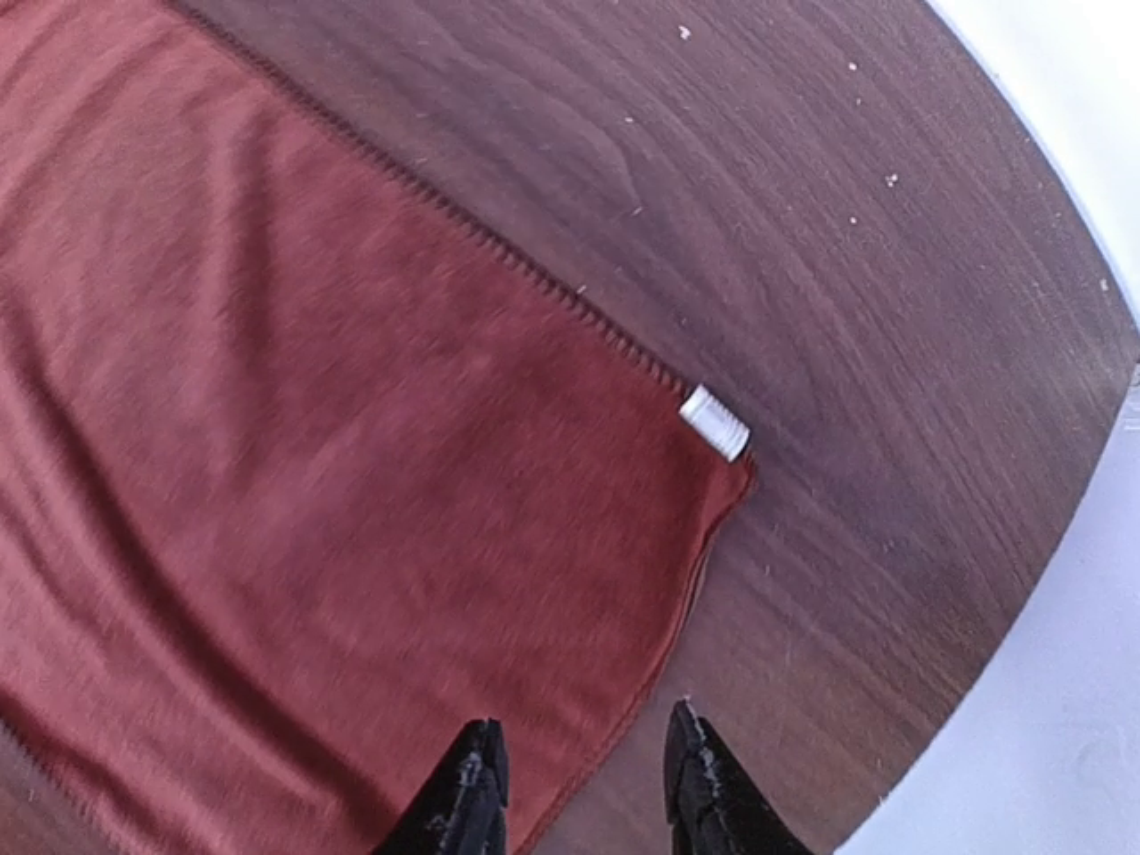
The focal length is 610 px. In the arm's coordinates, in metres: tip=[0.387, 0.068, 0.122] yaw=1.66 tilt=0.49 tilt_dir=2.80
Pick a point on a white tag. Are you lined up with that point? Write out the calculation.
White tag: pixel (702, 410)
Spot straight below the gripper: (517, 594)
Offset right in the image ≈ 0.063 m
Offset up in the image ≈ 0.062 m
Image right, in the arm's axes = (cos(yaw), sin(yaw)) = (cos(1.66), sin(1.66)) = (-0.089, 0.996)
Image up, in the arm's axes = (-sin(yaw), cos(yaw)) = (-0.996, -0.089)
Move = offset right × image right + offset up × image up = 0.063 × (-0.089, 0.996) + 0.062 × (-0.996, -0.089) = (-0.067, 0.057) m
Goal = tip + move = (0.387, 0.068) + (-0.067, 0.057) = (0.320, 0.125) m
Length of the move = √((-0.067)² + 0.057²) = 0.088 m
Lined up (within 0.02 m)? 0.088 ≥ 0.02, so no
